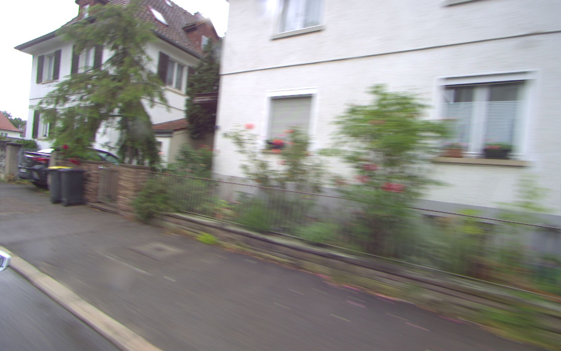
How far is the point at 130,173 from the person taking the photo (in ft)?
21.7

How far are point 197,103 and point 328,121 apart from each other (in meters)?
5.32

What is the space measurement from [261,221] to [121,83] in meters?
5.94

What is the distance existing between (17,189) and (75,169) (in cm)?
360

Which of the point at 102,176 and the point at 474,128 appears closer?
the point at 474,128

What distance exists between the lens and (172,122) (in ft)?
50.1

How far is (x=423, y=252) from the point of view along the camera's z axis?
404cm

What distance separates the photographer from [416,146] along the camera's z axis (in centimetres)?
354

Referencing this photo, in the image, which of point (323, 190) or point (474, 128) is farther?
point (323, 190)

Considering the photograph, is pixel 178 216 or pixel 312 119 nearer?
pixel 178 216

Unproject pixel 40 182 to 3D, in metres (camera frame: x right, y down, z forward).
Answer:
(-7.61, -0.02, 9.08)

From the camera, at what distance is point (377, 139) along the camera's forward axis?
4.60 metres

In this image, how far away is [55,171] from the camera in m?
7.43

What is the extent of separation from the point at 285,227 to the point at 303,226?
12.9 inches

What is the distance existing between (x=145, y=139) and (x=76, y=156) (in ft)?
6.22

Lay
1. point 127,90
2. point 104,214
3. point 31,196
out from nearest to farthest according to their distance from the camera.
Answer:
point 104,214, point 127,90, point 31,196

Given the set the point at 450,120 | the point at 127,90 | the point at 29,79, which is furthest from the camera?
the point at 29,79

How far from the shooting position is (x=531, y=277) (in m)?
3.65

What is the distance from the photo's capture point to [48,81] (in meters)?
16.8

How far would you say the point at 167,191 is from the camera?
6275 millimetres

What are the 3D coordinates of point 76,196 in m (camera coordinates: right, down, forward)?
(-5.26, 0.34, 7.40)

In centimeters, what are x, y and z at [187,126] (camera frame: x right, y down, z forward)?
(-397, -230, 1215)

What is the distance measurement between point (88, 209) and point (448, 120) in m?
7.95
